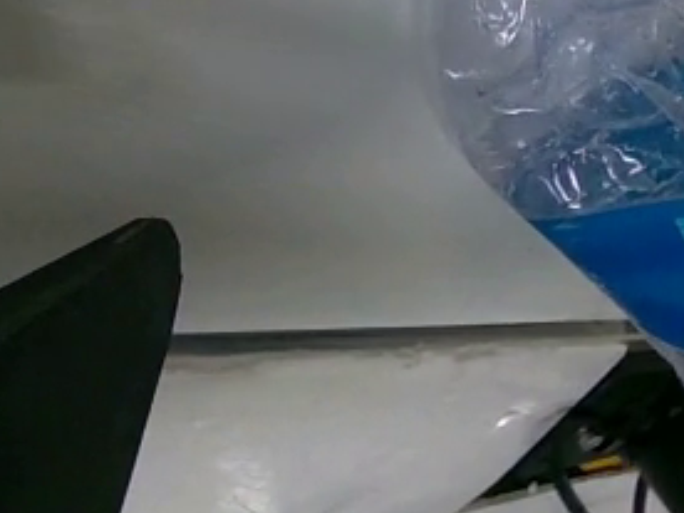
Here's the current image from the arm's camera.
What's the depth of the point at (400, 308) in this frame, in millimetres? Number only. 274
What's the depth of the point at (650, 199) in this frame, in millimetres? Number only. 214
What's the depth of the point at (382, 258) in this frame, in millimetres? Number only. 249
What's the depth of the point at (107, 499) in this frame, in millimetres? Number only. 133
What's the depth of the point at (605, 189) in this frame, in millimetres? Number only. 216
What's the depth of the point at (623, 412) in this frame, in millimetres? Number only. 424
